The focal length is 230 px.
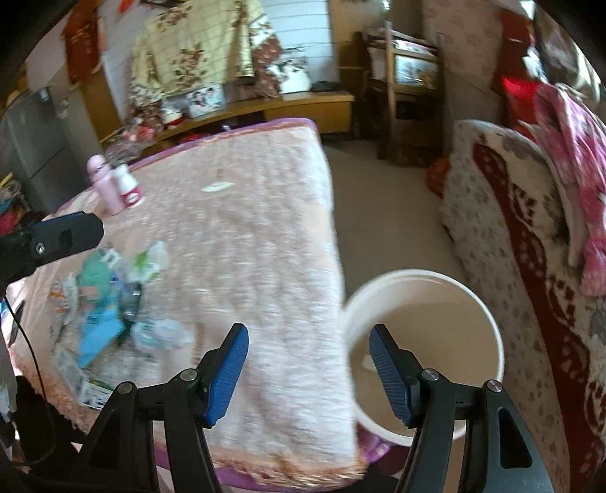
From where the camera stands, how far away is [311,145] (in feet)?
1.661

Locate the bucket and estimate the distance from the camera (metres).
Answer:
(417, 275), 0.346 metres

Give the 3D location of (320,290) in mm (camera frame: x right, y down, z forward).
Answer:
(17, 22, 249)

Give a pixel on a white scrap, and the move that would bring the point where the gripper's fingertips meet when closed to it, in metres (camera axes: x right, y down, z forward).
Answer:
(366, 362), offset (0.130, 0.164, 0.337)

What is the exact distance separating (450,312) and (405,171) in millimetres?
1130

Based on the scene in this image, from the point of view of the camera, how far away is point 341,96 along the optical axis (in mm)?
1115

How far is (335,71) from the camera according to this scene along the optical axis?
1.198m

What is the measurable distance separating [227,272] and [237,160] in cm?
34.2

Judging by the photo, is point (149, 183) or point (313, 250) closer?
point (313, 250)

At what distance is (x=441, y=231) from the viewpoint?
885 mm

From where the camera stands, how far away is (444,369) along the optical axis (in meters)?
0.384

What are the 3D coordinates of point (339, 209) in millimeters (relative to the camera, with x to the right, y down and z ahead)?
(155, -275, 1046)

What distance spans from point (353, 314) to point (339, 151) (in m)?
1.403

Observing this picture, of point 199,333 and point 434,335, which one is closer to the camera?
point 199,333

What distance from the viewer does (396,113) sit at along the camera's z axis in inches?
42.02

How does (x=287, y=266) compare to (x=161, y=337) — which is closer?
(x=161, y=337)

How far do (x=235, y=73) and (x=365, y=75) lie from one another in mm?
872

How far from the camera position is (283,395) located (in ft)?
0.589

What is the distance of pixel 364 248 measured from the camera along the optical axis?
2.916 feet
